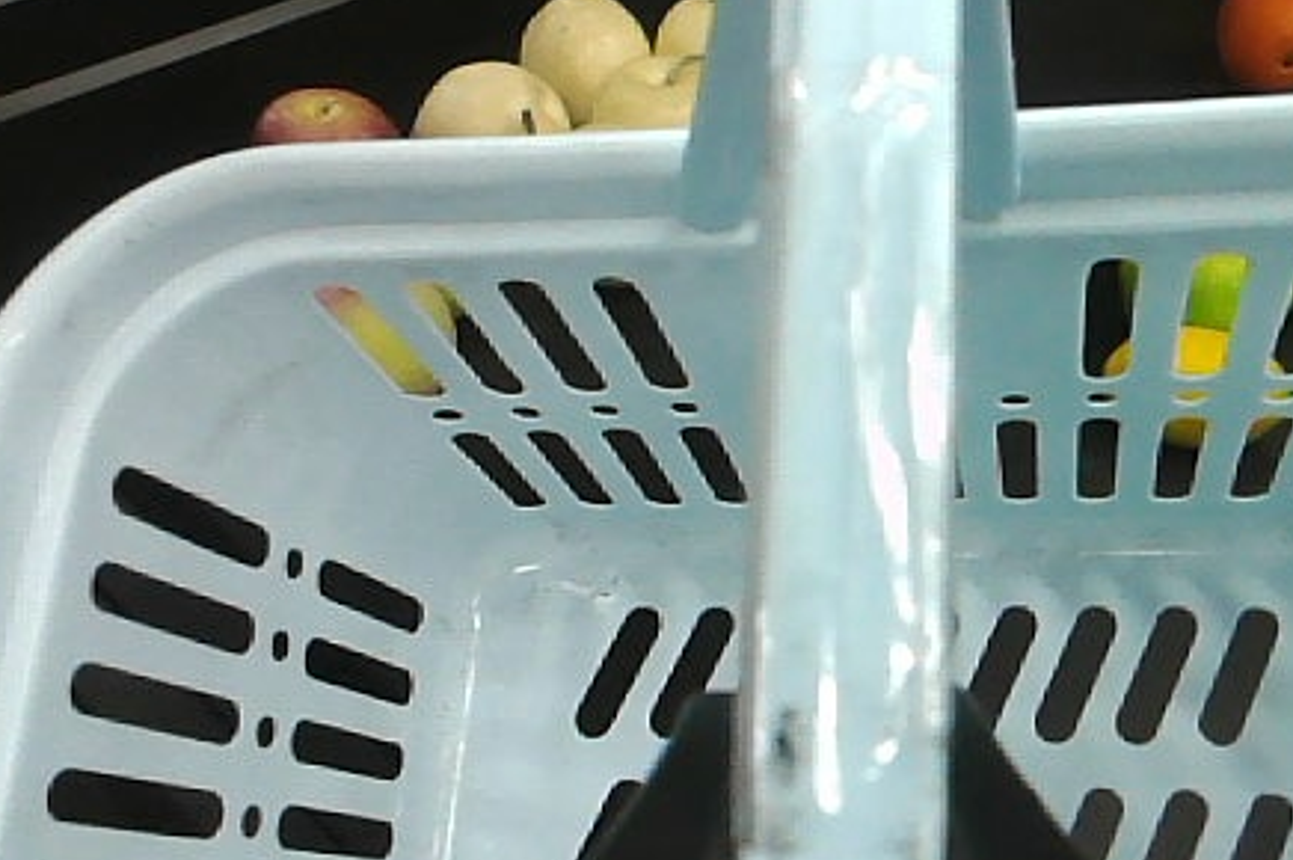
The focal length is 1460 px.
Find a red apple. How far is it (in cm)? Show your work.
Pixel: (315, 111)
Endpoints: (258, 117), (382, 111)
Span in the image = sqrt((382 - 258)**2 + (117 - 111)**2) = 124 px
Real span ~ 6.0 cm
Depth = focal length * real span / span in the image = 1460 * 6.0 / 124 = 70.6 cm
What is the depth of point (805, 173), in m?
0.106
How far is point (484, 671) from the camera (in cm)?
34.3
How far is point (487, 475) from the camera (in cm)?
32.6
